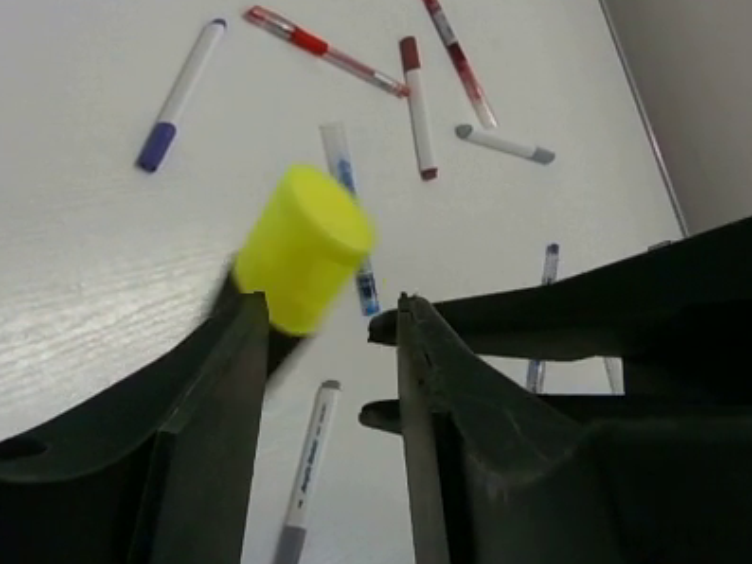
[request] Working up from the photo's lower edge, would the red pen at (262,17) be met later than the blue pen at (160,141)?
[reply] Yes.
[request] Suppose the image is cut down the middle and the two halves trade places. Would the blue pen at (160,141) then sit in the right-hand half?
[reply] Yes.
